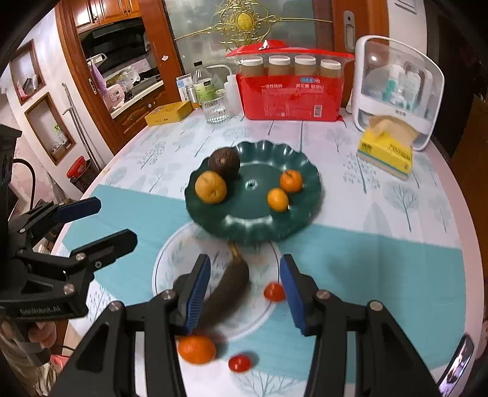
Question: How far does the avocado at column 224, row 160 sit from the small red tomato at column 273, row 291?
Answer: 219 mm

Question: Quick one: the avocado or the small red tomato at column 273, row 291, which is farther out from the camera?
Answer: the avocado

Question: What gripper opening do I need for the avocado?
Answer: 55 mm

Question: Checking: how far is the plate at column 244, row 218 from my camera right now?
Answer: 300 mm

